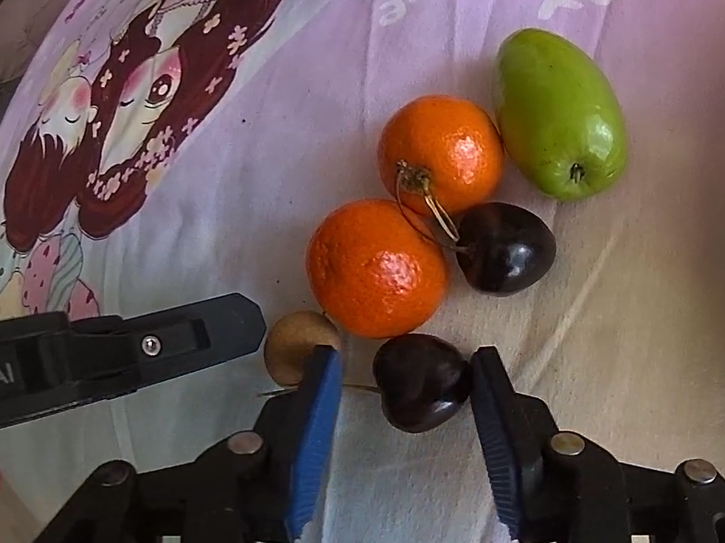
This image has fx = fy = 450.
- In terms of the image's left and right, which way does the orange seen at x=375, y=269 go to reach the green mango seen at x=562, y=114?
- Right
- In the image, going from the dark cherry seen at x=422, y=383 to the orange seen at x=375, y=269, is the direction up or down?
- Up
- For the dark cherry seen at x=422, y=383, the stationary target, which direction must the green mango seen at x=562, y=114 be moved horizontally in the image?
- Left
